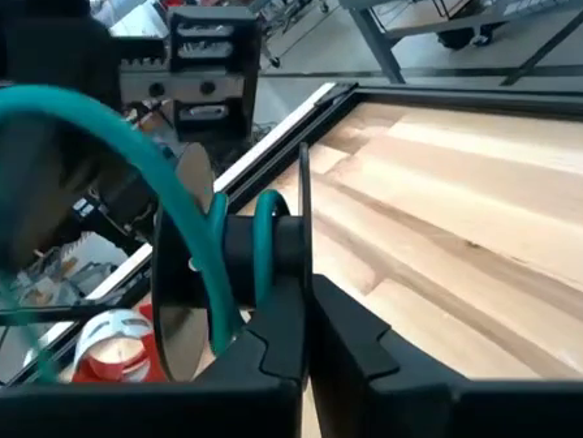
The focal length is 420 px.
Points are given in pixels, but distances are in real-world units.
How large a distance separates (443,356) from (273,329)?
0.806ft

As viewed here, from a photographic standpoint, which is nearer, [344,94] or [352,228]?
[352,228]

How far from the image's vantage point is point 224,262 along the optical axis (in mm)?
111

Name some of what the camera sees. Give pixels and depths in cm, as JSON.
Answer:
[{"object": "small round dark disc", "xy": [181, 292], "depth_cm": 11.5}]

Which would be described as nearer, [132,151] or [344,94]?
[132,151]

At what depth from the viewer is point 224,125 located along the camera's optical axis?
0.619ft

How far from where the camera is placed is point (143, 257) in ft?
2.312

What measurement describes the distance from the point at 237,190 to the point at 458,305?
42.6cm

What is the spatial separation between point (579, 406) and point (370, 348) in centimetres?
3.3

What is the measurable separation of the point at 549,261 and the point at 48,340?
2.372 ft

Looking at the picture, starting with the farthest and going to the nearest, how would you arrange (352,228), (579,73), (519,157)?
1. (579,73)
2. (352,228)
3. (519,157)

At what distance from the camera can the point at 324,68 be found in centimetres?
361.5

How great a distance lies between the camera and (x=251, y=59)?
0.166 meters

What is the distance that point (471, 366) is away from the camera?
0.267 m

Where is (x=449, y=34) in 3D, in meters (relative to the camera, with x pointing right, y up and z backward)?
(0.919, 1.076, -2.492)

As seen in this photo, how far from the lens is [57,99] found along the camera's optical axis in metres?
0.094

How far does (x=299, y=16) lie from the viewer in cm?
521.3

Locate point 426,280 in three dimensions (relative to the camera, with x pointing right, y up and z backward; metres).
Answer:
(0.106, -0.049, -0.338)
